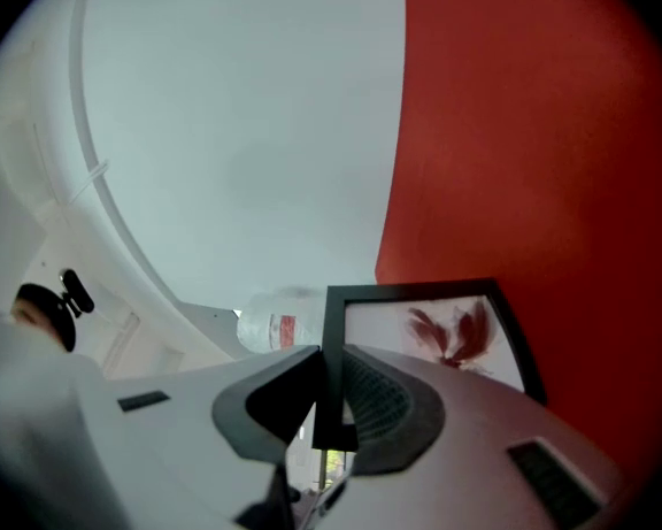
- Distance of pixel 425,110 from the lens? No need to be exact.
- approx. 0.22 metres
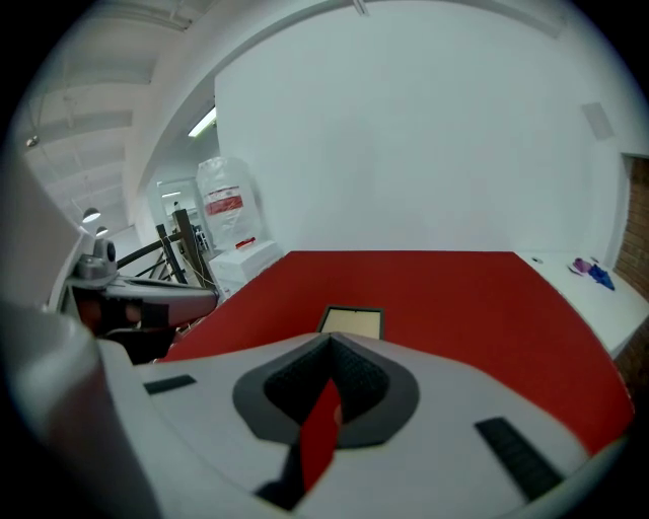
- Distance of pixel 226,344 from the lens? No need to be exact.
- approx. 0.33 metres
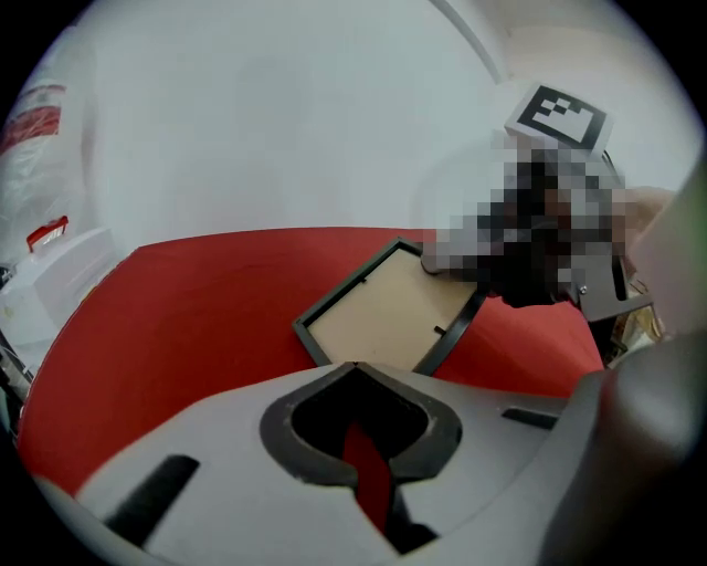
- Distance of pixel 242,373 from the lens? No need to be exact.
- approx. 0.10 metres
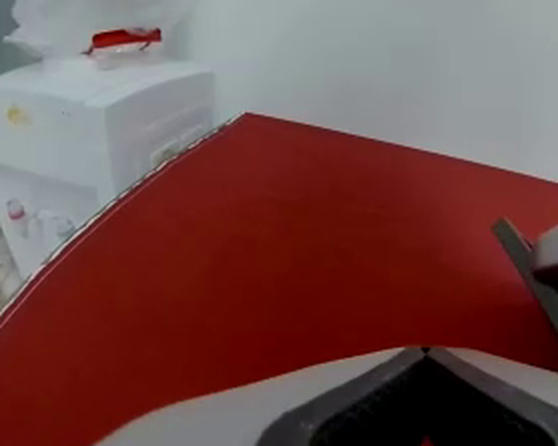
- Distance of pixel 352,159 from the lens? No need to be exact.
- approx. 0.47 metres
